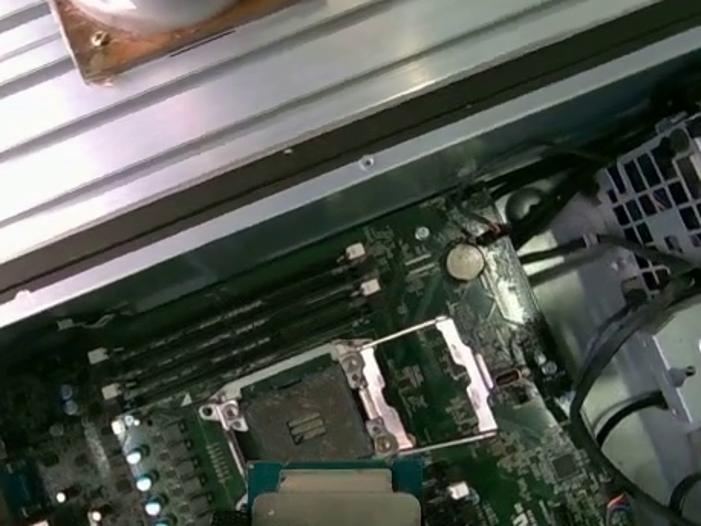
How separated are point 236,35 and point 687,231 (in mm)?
269

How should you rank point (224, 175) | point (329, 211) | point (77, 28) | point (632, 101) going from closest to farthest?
point (224, 175) < point (329, 211) < point (632, 101) < point (77, 28)

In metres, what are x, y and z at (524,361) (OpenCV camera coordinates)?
(0.094, 0.054, 0.338)

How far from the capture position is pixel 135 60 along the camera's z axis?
358 millimetres

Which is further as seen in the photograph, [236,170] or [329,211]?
[329,211]

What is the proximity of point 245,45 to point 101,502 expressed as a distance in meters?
0.277

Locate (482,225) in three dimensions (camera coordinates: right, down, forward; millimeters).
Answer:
(73, -20, 346)

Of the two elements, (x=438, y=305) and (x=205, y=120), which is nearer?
(x=438, y=305)

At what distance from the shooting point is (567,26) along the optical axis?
38.0cm

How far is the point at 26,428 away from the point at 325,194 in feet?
0.781

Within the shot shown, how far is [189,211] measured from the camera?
0.184 metres

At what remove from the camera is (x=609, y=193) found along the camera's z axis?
355 mm

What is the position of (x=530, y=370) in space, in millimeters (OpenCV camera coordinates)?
(97, 59, 337)

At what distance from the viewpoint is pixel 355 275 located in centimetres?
32.8

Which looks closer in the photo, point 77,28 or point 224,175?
point 224,175

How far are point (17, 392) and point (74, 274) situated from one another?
0.593 ft

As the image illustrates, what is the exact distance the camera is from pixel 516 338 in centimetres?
33.9

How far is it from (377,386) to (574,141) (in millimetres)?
172

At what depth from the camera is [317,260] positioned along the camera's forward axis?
0.334m

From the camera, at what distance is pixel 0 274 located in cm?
17.8

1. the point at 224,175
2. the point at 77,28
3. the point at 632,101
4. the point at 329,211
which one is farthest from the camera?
the point at 77,28

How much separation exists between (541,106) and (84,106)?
0.275m

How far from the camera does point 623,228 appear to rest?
0.354 meters
